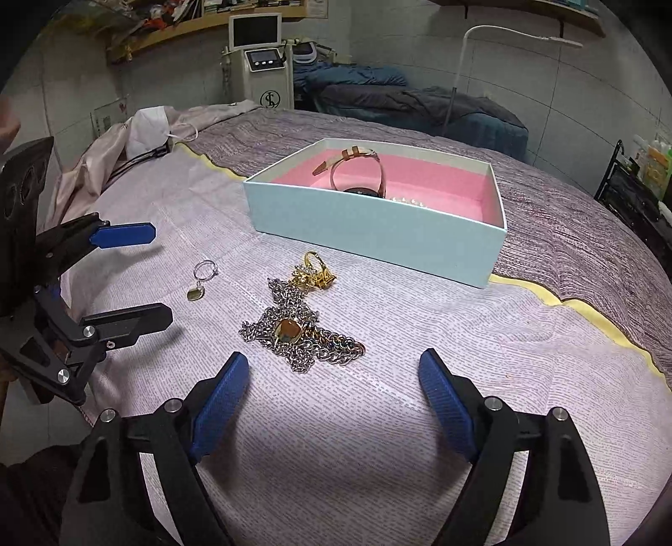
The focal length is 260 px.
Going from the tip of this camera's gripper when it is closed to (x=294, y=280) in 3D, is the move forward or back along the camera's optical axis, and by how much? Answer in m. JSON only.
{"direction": "forward", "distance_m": 0.041}

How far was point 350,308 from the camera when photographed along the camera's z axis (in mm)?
154

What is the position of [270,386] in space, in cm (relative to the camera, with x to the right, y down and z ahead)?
(-3.3, 5.2, 12.0)

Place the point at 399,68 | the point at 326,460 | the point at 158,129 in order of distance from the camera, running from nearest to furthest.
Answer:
the point at 326,460, the point at 158,129, the point at 399,68

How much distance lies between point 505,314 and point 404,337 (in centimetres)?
7.1

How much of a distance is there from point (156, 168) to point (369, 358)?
492 mm

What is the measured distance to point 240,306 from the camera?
0.522 feet

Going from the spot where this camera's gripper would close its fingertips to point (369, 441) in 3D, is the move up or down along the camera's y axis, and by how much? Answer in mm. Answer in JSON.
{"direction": "down", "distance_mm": 31}

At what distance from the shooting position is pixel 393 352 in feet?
0.429

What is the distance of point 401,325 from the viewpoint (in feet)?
0.469

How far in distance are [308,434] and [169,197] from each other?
1.073 feet

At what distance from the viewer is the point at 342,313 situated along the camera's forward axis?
15.2 cm

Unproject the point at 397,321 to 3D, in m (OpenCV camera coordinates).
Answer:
(0.036, 0.022, 0.145)

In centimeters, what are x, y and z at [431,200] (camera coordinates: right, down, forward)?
(10.0, -8.7, 24.9)

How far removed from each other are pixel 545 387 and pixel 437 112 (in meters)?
0.973

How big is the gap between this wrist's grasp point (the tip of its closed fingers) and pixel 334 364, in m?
0.006

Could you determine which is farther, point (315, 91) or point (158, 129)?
point (315, 91)

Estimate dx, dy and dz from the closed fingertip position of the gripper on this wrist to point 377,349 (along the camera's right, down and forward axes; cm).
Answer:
(2.1, -0.1, 0.4)

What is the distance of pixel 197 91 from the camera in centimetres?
132.5

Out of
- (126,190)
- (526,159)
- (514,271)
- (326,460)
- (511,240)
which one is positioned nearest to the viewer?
(326,460)

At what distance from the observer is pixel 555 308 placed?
133 millimetres

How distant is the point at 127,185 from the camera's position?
318 millimetres

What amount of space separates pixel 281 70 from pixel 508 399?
1786mm

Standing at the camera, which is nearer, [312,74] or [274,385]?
[274,385]

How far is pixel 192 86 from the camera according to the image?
50.11 inches

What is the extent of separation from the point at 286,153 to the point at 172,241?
24.2 centimetres

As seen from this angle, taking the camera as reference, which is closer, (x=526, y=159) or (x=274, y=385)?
(x=274, y=385)
